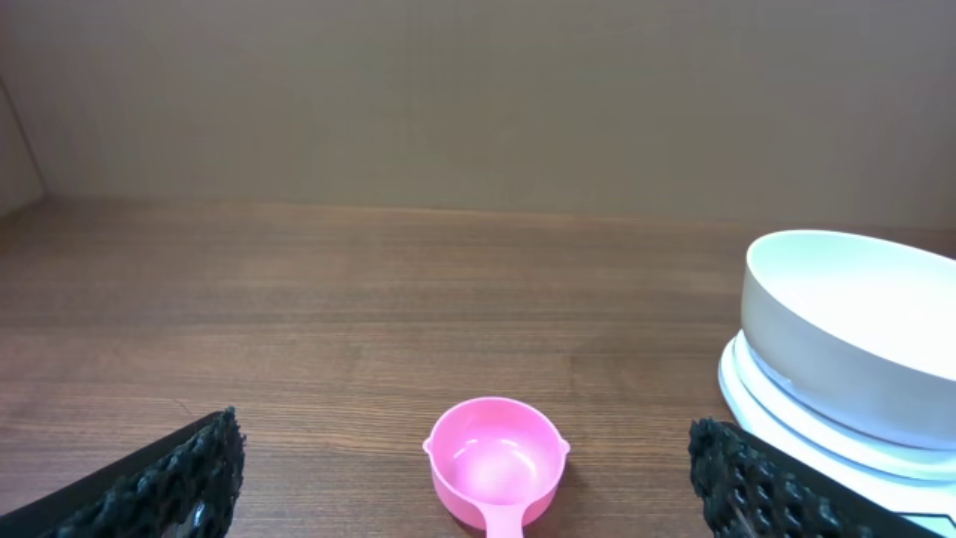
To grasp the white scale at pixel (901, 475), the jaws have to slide right.
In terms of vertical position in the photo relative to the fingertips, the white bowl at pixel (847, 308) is further up.
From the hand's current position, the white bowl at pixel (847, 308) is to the right.
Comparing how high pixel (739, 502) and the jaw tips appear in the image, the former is lower.
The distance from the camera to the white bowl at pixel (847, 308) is 36.0 cm.
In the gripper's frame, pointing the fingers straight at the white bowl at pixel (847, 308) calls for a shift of 27.6 cm right and 11.2 cm down.
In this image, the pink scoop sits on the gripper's right.
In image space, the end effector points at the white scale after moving down.
